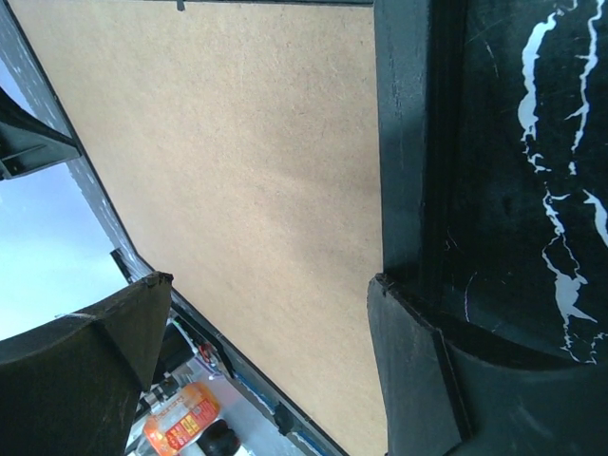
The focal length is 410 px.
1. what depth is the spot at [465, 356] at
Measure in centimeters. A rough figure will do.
7 cm
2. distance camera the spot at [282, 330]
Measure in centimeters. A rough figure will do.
28 cm
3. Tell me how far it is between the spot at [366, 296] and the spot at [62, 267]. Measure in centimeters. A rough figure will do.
74 cm
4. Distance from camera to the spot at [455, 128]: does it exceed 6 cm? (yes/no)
yes
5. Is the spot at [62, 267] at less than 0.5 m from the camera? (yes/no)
no
